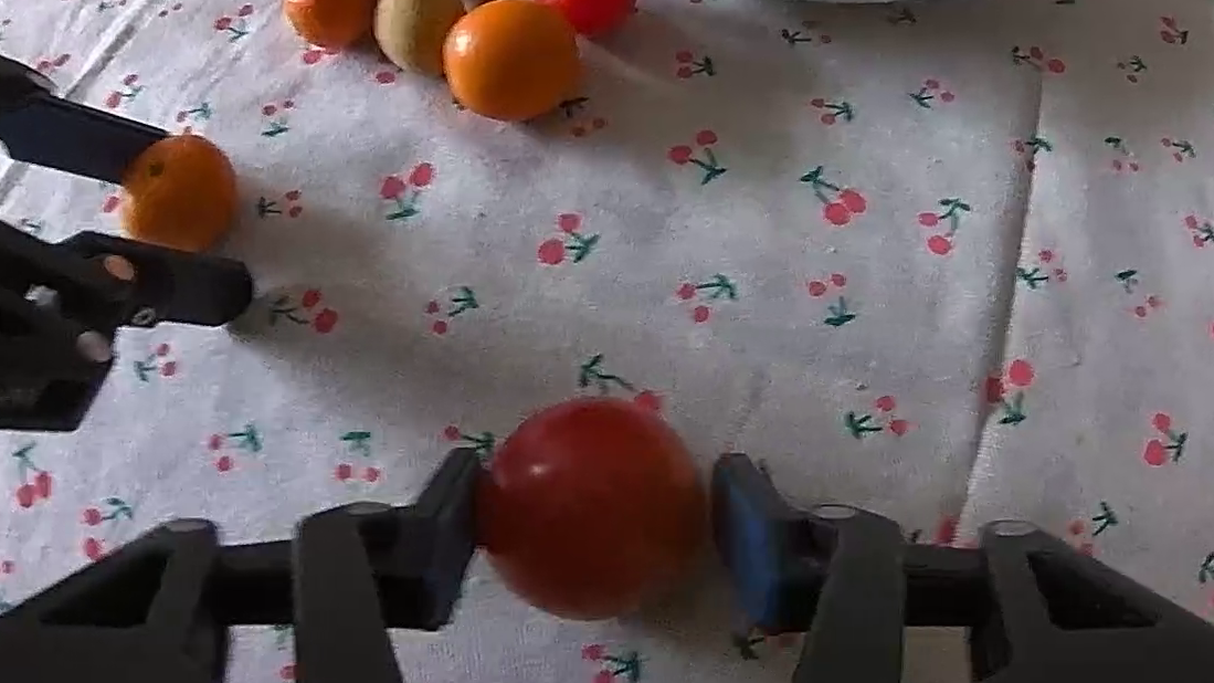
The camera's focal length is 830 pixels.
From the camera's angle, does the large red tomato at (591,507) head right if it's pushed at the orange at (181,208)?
no

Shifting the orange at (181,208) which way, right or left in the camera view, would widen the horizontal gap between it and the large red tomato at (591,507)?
left

